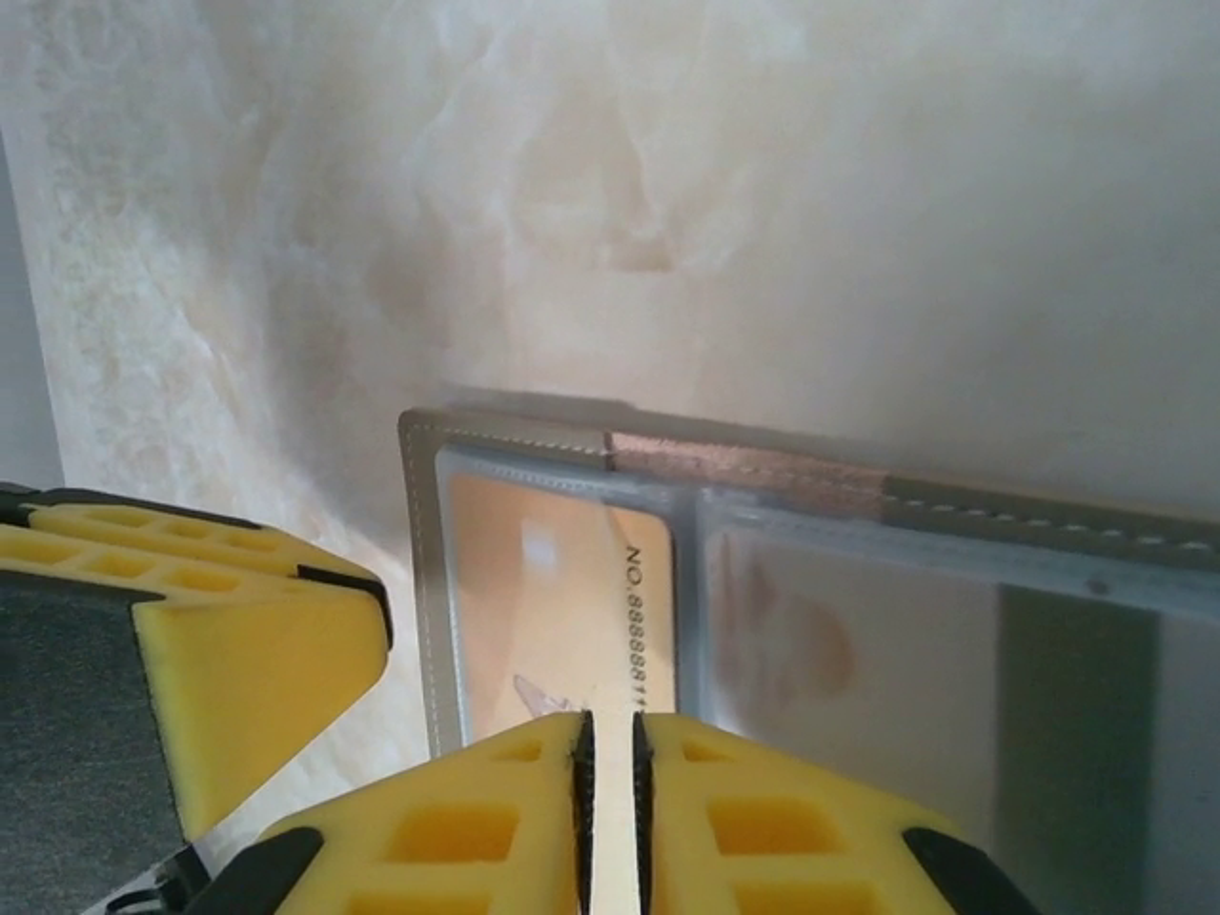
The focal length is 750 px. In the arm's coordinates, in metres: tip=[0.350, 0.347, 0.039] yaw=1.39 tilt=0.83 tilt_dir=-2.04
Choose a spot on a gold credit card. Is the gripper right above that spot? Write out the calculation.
Gold credit card: pixel (557, 593)
Where the gripper would land: (724, 685)
Gap right in the picture ≈ -0.035 m
Gap up in the picture ≈ 0.004 m
Picture right, in the arm's axes = (cos(yaw), sin(yaw)) = (cos(1.39), sin(1.39)) = (0.180, 0.984)
Picture up, in the arm's axes = (-sin(yaw), cos(yaw)) = (-0.984, 0.180)
Move = gap right · picture right + gap up · picture up = -0.035 · (0.180, 0.984) + 0.004 · (-0.984, 0.180) = (-0.010, -0.034) m
New position = tip + move = (0.350, 0.347) + (-0.010, -0.034) = (0.340, 0.313) m
Distance to move = √((-0.010)² + (-0.034)²) = 0.035 m
Lined up (within 0.02 m)? 0.035 ≥ 0.02, so no
